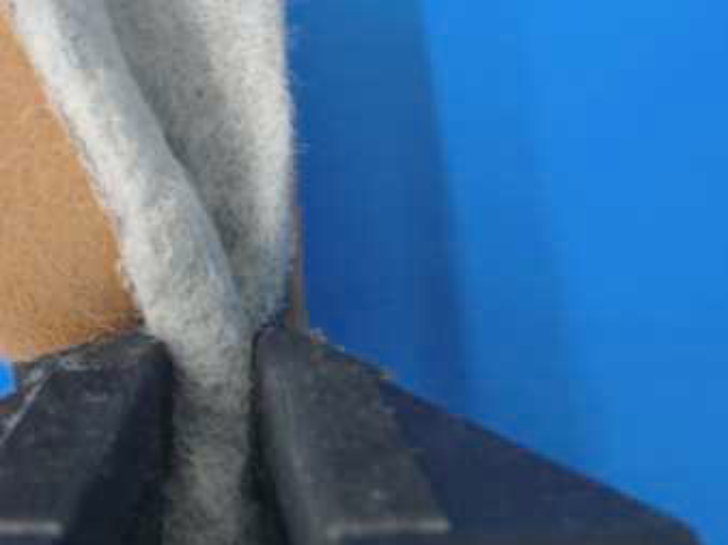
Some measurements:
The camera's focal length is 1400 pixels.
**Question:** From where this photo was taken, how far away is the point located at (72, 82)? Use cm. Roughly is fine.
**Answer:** 15 cm

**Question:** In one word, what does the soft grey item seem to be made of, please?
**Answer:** Fabric

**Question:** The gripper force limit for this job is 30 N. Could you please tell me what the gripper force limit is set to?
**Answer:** The gripper force limit is set to 30 N.

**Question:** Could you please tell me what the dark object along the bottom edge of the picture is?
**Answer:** It appears to be a pair of dark gripper jaws.

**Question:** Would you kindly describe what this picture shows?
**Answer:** A close-up shows a fuzzy light grey piece of cloth pinched between two dark gripper fingers, with a tan surface on the left and a bright blue surface on the right.

